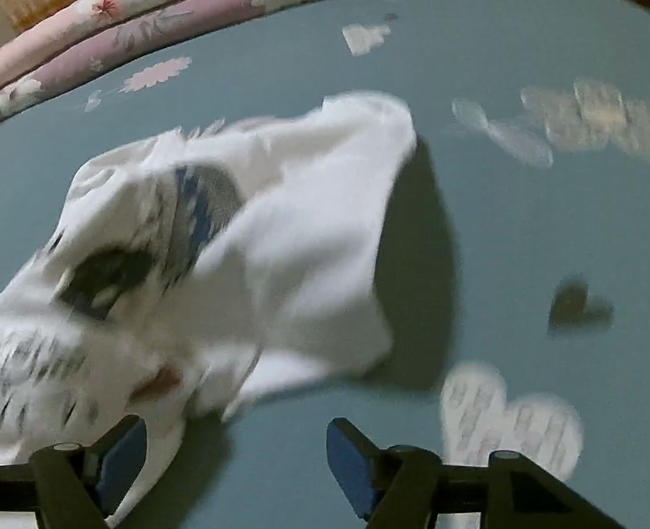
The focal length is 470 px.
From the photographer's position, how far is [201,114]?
1.847 feet

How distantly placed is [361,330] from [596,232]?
0.19 m

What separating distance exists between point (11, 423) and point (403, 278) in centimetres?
22.8

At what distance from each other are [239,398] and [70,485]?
0.590 feet

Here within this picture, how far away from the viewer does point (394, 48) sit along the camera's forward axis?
0.58 m

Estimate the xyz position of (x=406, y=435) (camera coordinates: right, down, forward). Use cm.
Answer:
(4.2, 8.2, 21.6)

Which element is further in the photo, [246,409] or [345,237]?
[246,409]

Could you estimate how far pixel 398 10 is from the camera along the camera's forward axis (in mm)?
714

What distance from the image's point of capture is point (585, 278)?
256 millimetres

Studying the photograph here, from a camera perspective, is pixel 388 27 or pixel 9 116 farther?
pixel 9 116

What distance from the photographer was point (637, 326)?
0.730ft

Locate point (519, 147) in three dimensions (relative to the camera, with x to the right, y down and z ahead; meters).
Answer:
(0.167, -0.100, 0.363)

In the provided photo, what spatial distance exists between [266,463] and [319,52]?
0.57m

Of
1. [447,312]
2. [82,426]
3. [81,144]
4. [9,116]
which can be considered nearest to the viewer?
[82,426]

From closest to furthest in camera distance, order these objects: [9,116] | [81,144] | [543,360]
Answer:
[543,360]
[81,144]
[9,116]

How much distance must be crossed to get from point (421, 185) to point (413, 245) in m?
0.07

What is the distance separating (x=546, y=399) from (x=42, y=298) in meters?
0.24

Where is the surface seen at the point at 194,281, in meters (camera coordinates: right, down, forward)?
(-0.059, 0.007, 0.205)

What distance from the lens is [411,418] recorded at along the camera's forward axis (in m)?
0.22

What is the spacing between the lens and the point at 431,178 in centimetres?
35.6

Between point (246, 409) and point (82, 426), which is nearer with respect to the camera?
point (82, 426)

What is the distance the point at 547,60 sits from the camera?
479 millimetres

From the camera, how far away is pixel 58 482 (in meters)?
0.07
